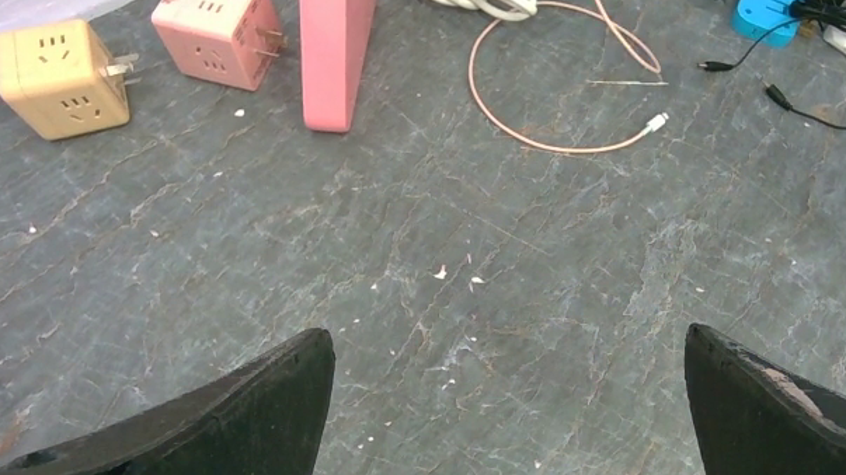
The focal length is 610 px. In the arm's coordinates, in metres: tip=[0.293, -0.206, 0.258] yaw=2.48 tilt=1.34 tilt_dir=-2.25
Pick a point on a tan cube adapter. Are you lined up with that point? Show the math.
Tan cube adapter: pixel (58, 77)
Spot straight below the gripper: (483, 473)
Gap right in the image ≈ -0.284 m
Gap up in the image ≈ 0.234 m
Image right, in the arm's axes = (cos(yaw), sin(yaw)) = (cos(2.48), sin(2.48)) = (-0.789, 0.614)
Image up, in the arm's axes = (-sin(yaw), cos(yaw)) = (-0.614, -0.789)
Move = gap right × image right + gap up × image up = -0.284 × (-0.789, 0.614) + 0.234 × (-0.614, -0.789) = (0.080, -0.359) m
New position = tip + move = (0.293, -0.206) + (0.080, -0.359) = (0.373, -0.565) m
Length of the move = √(0.080² + (-0.359)²) = 0.368 m
Lined up (within 0.02 m)? 0.368 ≥ 0.02, so no
